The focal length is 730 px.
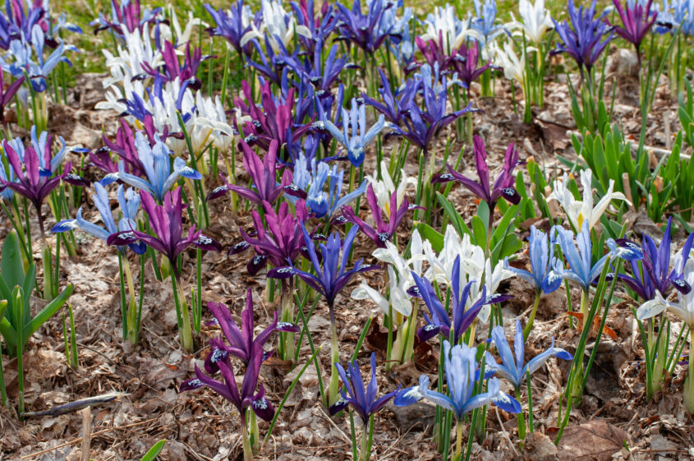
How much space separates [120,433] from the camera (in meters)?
2.18

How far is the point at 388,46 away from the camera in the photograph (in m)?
3.71

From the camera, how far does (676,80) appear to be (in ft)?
13.1

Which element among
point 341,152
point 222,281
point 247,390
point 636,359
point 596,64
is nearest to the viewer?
point 247,390

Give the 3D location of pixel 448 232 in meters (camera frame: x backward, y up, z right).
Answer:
(-1.97, 0.00, 0.27)

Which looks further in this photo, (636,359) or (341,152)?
(341,152)

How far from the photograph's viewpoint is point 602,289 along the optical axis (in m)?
2.00

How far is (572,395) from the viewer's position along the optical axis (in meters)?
2.14

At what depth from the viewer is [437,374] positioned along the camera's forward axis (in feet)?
7.53

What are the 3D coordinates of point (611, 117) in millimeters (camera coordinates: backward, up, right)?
(-3709, 578, 1358)

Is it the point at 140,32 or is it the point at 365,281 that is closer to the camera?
the point at 365,281

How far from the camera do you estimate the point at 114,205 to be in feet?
10.7

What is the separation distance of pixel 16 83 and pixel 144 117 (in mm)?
701

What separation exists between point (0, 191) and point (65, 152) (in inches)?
11.6

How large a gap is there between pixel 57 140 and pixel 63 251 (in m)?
0.85

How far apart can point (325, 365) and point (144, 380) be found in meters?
0.58

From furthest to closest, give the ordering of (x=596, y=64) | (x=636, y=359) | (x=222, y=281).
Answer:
1. (x=596, y=64)
2. (x=222, y=281)
3. (x=636, y=359)

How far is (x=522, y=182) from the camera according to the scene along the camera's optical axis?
279 cm

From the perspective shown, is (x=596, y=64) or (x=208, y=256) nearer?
(x=208, y=256)

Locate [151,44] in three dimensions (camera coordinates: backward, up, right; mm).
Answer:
(-3775, 954, -1004)

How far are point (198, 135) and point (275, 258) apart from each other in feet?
3.11

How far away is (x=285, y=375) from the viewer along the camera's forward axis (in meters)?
2.32

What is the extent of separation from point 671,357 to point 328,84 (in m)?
1.75
